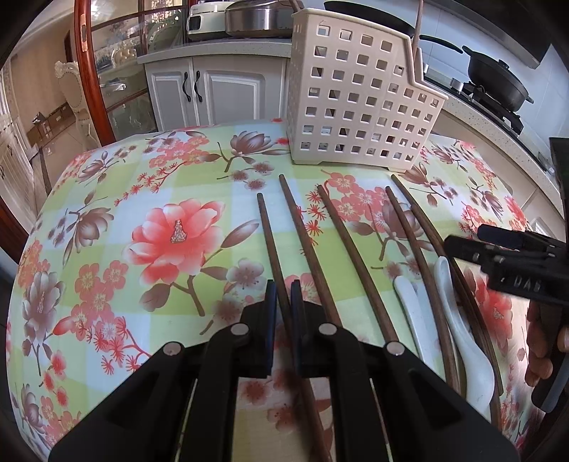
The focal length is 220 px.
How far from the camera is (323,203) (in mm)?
179

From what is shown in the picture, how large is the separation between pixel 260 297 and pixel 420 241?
0.14 meters

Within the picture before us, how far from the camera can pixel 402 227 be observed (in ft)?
0.56

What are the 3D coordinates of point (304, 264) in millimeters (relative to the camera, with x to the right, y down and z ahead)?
(14, 20, 144)

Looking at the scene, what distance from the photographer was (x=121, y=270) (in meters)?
0.13

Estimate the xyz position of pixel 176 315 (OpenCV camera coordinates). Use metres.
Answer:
(-0.065, 0.050, 0.116)

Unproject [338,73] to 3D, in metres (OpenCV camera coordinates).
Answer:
(0.042, -0.123, 0.131)

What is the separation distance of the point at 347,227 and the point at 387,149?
101 millimetres

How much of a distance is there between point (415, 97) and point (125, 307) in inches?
11.13

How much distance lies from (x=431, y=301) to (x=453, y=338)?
3.7 cm

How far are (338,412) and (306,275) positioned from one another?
0.10 metres

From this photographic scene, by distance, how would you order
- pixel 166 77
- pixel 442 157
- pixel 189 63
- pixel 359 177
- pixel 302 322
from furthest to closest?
1. pixel 166 77
2. pixel 189 63
3. pixel 442 157
4. pixel 359 177
5. pixel 302 322

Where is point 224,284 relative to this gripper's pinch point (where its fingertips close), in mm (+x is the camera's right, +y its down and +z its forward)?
(-37, -3, 1)

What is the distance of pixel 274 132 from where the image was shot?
24.5 centimetres

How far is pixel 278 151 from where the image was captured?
0.721ft

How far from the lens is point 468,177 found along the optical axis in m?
0.25

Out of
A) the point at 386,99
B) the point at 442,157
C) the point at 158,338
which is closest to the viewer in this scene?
the point at 158,338

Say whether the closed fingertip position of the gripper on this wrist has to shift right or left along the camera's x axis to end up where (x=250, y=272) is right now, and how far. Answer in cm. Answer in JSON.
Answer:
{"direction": "left", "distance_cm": 2.1}

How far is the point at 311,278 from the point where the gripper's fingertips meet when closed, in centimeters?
2.1

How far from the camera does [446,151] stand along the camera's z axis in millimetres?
289

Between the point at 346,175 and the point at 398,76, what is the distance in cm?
11.0

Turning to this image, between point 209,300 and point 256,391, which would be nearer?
point 256,391

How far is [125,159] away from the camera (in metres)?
0.21

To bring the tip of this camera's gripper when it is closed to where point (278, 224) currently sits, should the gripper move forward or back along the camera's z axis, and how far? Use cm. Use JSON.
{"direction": "forward", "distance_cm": 3.2}

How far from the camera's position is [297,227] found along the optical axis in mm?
161

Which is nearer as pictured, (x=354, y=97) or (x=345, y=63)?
(x=345, y=63)

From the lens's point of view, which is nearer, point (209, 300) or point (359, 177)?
point (209, 300)
